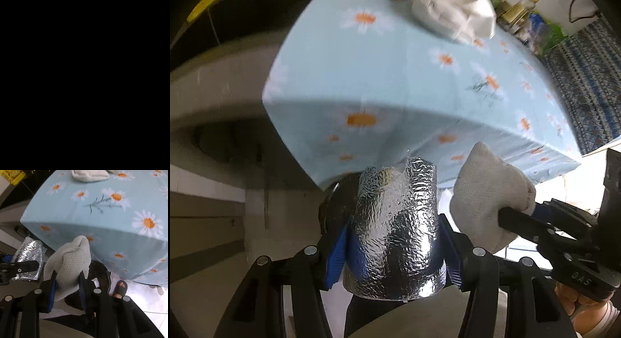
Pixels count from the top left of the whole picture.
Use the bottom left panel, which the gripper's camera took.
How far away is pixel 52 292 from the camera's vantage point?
0.081 metres

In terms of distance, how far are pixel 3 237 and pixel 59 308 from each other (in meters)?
0.899

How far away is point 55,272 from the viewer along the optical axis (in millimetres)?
101

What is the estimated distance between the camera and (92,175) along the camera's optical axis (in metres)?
0.160

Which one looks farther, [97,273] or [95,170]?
[97,273]

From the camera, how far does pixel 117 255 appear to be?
0.774 ft

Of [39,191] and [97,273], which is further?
[97,273]

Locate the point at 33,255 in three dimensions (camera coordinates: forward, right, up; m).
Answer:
(0.152, -0.087, -0.003)

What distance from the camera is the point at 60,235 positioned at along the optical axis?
0.236 meters

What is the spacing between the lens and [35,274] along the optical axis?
0.153m

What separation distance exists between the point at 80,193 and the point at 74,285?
17.8 cm

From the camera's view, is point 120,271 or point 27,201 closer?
point 27,201

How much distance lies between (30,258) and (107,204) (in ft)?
0.537

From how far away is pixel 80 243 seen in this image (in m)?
0.135

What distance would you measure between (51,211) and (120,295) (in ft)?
2.868

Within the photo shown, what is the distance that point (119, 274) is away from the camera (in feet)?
1.538

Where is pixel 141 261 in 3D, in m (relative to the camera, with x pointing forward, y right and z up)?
(0.212, 0.144, -0.020)
